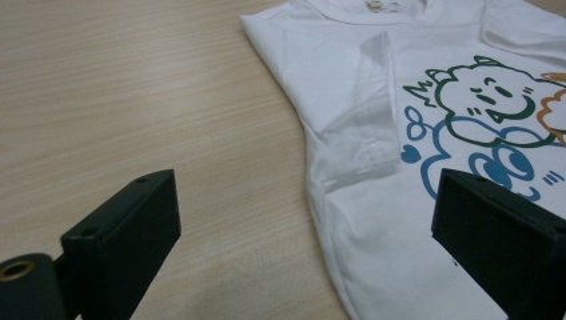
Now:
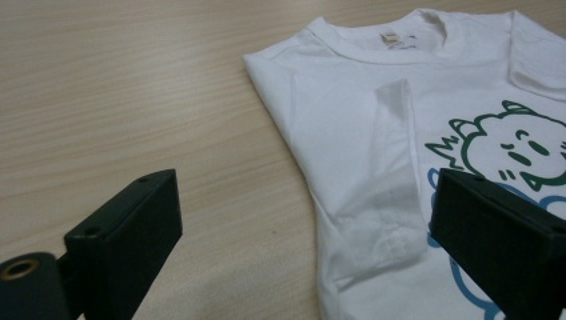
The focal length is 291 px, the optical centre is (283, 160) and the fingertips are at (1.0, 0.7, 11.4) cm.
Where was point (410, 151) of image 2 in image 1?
[389, 89]
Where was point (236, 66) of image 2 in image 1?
[234, 27]
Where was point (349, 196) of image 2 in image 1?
[334, 118]
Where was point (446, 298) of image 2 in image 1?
[416, 198]
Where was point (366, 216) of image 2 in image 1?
[348, 132]
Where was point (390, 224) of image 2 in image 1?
[369, 138]
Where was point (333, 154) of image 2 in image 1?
[320, 90]
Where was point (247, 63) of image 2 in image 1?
[244, 22]
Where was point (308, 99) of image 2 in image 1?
[299, 50]
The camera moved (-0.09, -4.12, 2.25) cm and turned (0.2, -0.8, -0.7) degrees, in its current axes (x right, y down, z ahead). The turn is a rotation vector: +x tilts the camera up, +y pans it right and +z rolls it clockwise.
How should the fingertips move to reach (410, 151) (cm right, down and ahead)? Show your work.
Same point in image 1: (389, 89)
Lens distortion: small
Without the rotation = (389, 89) rotated by (-0.2, 0.8, 0.7) degrees = (394, 91)
Shift in y = 91 − 151 = -60 px
Pixels from centre = 91 − 160 = -69 px
Depth = (focal length × move down − pixels from centre × move ahead) ÷ shift = (291 × (-4.12) − (-69) × 2.25) ÷ (-60) = (-1198.92 − (-155.25)) ÷ (-60) = -1043.67 ÷ (-60) = 17.4 cm
Right of the camera = (x − centre x) × depth ÷ focal length = (410 − 283) × 17.4 ÷ 291 = 7.6 cm
Down from the camera = (y − centre y) × depth ÷ focal length = (151 − 160) × 17.4 ÷ 291 = -0.5 cm
Offset = (right, down, depth) − fingertips = (7.6, -0.5, 17.4) − (1.0, 0.7, 11.4) = (6.6, -1.2, 6.0) cm
Is that point where the fingertips would close? no
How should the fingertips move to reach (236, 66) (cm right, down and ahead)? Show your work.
Same point in image 1: (234, 27)
Lens distortion: small
Without the rotation = (234, 27) rotated by (-0.2, 0.8, 0.7) degrees = (240, 28)
Shift in y = 28 − 66 = -38 px
Pixels from centre = 28 − 160 = -132 px
Depth = (focal length × move down − pixels from centre × move ahead) ÷ shift = (291 × (-4.12) − (-132) × 2.25) ÷ (-38) = (-1198.92 − (-297)) ÷ (-38) = -901.92 ÷ (-38) = 23.7 cm
Right of the camera = (x − centre x) × depth ÷ focal length = (236 − 283) × 23.7 ÷ 291 = -3.8 cm
Down from the camera = (y − centre y) × depth ÷ focal length = (66 − 160) × 23.7 ÷ 291 = -7.7 cm
Offset = (right, down, depth) − fingertips = (-3.8, -7.7, 23.7) − (1.0, 0.7, 11.4) = (-4.8, -8.4, 12.3) cm
Is that point where the fingertips would close? no
